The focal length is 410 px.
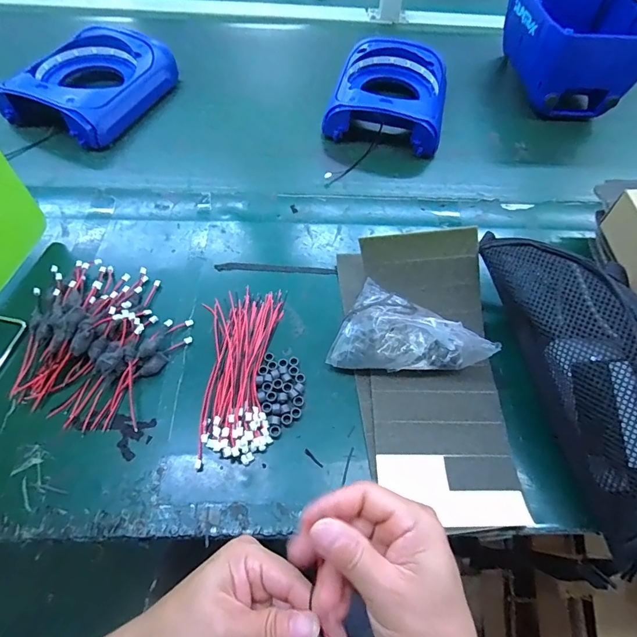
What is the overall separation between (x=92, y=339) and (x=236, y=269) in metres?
0.165

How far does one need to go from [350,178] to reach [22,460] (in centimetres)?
48.3

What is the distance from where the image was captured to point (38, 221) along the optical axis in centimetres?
44.2

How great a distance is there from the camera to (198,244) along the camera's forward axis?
1.581ft

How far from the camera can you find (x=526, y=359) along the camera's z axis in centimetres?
38.7

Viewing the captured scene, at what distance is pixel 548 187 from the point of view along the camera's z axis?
0.564 meters

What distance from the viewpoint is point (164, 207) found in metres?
0.509

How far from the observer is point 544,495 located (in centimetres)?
36.7

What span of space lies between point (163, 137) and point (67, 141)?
0.414 ft

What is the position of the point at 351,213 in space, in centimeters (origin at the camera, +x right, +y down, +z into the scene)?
(4.3, -13.5, 52.4)

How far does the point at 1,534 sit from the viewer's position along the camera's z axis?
314 millimetres

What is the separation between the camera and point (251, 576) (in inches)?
9.95

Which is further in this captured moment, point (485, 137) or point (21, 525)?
point (485, 137)

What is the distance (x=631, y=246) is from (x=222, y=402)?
43.6cm

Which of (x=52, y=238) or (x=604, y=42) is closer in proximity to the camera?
(x=52, y=238)

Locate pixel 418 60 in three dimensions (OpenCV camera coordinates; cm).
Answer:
(15.6, -40.2, 63.4)

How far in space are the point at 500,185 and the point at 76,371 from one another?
1.870 ft

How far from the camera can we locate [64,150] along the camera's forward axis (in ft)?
1.810

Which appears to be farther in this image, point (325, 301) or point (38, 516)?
point (325, 301)

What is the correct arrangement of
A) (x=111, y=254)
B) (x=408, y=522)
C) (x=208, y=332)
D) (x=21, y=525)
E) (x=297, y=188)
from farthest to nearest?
1. (x=297, y=188)
2. (x=111, y=254)
3. (x=208, y=332)
4. (x=21, y=525)
5. (x=408, y=522)

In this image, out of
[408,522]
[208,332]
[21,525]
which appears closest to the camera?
[408,522]

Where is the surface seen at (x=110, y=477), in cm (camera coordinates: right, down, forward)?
(-17.4, 13.3, 34.0)

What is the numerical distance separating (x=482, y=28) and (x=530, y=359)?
0.711 m
